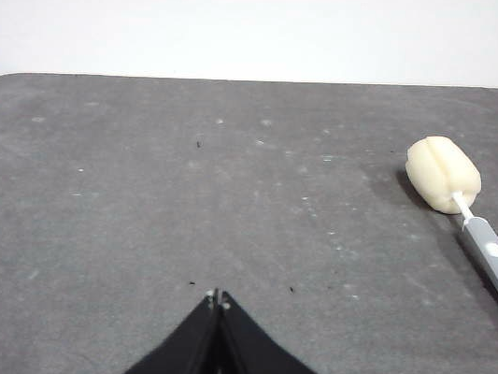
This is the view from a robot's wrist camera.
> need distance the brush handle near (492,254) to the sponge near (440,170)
4.0 in
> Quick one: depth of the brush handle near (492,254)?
12.7 in
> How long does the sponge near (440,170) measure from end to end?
3.2 in
